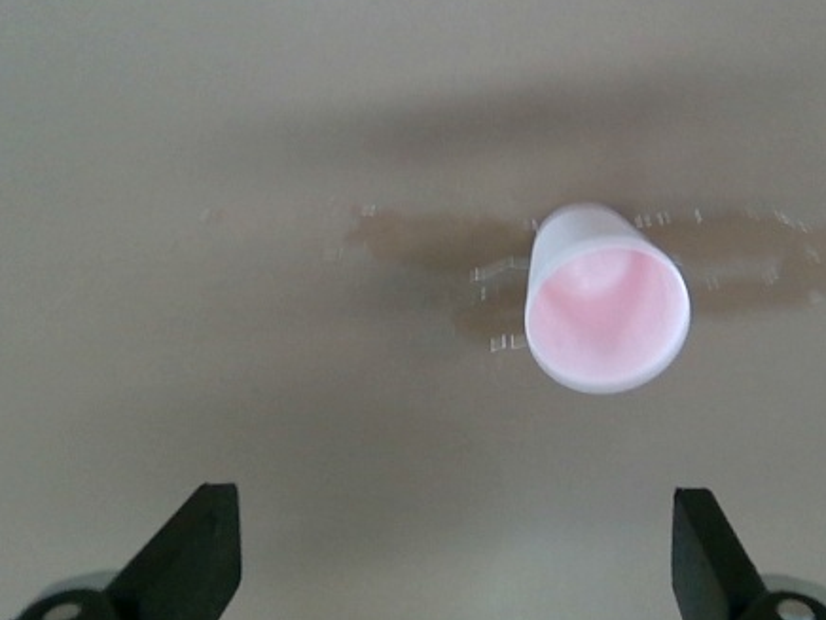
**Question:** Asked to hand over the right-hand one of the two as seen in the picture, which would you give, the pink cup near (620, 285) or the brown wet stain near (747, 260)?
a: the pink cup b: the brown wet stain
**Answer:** b: the brown wet stain

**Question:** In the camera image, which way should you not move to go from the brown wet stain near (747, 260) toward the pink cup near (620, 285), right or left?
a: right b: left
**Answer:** a: right

